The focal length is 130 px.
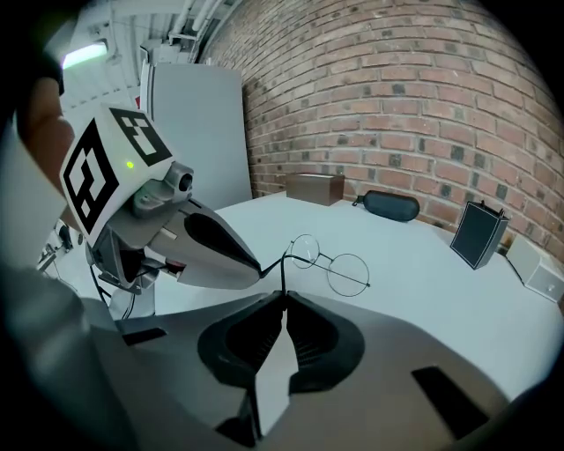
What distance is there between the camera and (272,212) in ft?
1.37

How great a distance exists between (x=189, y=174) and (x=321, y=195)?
40.0 centimetres

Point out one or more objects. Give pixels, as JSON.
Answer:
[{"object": "glasses", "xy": [330, 264]}]

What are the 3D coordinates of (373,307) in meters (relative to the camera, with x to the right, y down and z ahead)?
(0.108, 0.101, 0.129)

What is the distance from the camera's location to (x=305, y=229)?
1.020 ft

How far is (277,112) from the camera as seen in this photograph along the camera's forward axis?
0.55 meters

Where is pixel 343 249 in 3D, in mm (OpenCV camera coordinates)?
(109, 45, 235)

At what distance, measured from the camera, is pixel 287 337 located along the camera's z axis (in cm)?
12.6

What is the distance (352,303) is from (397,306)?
0.201ft

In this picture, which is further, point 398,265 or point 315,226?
point 315,226

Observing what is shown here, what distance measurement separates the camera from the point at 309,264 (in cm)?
20.9

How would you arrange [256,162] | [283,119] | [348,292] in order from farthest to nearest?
[256,162], [283,119], [348,292]

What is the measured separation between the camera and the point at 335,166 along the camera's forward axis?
0.48 meters

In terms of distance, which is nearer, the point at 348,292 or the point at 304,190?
the point at 348,292

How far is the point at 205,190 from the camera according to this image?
2.100 ft

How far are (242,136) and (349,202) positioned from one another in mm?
690

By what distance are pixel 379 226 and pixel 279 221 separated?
26.3cm

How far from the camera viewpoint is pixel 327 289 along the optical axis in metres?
0.16
